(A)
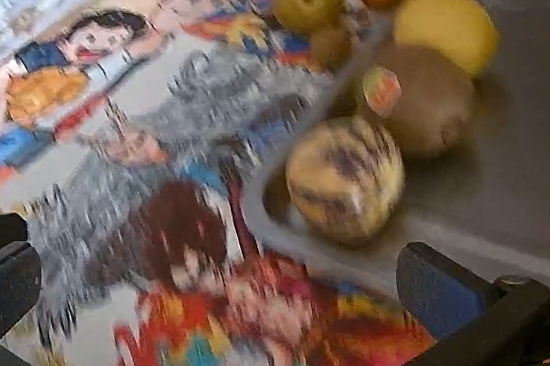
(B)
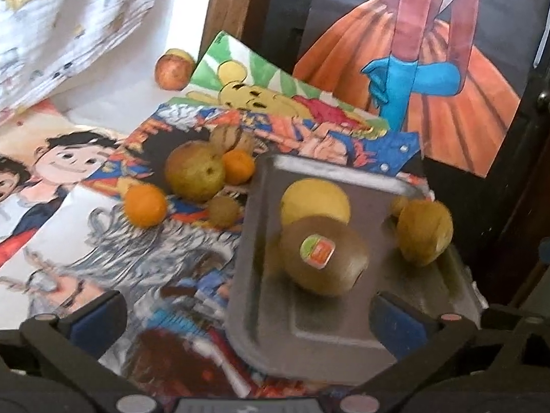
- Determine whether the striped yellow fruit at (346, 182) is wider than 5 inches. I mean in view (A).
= No.
